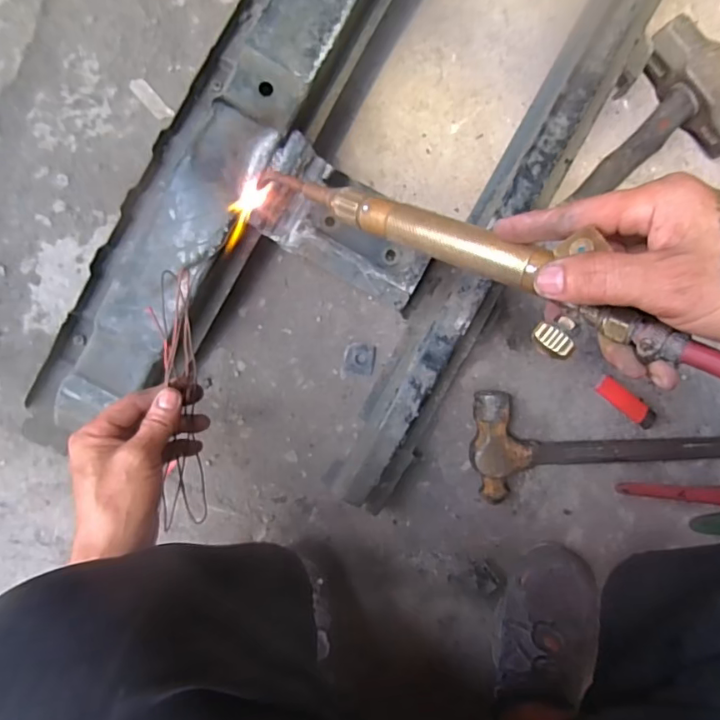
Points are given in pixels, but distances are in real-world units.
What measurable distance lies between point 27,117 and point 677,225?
0.634m

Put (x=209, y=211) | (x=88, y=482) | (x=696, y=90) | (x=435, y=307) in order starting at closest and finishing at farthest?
1. (x=88, y=482)
2. (x=209, y=211)
3. (x=435, y=307)
4. (x=696, y=90)

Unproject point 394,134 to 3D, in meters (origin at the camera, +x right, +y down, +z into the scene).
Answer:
(0.040, -0.259, 0.601)

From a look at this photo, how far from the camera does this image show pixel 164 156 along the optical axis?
1.677 ft

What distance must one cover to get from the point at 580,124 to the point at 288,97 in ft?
1.035

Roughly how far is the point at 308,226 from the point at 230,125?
0.113 meters

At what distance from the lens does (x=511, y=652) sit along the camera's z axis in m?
0.533

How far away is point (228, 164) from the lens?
480 mm

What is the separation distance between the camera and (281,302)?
0.580 meters

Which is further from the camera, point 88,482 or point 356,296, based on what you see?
point 356,296

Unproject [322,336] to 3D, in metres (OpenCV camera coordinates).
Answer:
(-0.041, -0.027, 0.583)

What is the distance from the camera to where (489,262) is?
1.014 feet

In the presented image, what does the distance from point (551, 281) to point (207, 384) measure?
41.0 cm

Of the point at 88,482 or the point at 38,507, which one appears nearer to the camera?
the point at 88,482

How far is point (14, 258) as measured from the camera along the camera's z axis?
0.557 m

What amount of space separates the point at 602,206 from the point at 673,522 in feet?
1.661

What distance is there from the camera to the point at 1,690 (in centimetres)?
15.0

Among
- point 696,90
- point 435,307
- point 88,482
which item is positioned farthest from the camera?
point 696,90

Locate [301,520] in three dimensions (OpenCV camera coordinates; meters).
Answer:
(-0.064, 0.174, 0.567)

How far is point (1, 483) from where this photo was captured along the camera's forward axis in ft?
1.707

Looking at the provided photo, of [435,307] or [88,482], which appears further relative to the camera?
[435,307]

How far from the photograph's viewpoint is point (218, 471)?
0.566 m

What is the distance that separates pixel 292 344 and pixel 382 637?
0.322 meters
